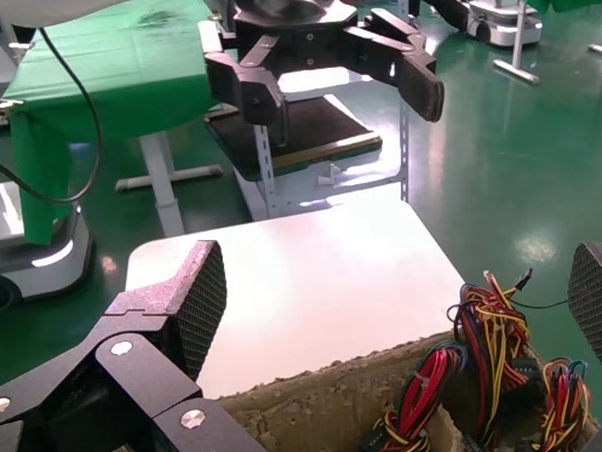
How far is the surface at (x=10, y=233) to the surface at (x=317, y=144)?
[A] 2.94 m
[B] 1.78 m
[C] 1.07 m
C
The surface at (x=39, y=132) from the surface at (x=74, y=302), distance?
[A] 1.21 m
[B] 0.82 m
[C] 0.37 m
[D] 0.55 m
B
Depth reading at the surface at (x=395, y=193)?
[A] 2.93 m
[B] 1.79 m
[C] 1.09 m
B
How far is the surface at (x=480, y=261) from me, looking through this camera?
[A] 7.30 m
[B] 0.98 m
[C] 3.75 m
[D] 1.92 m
D
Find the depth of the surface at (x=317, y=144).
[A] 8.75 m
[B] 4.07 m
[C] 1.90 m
C
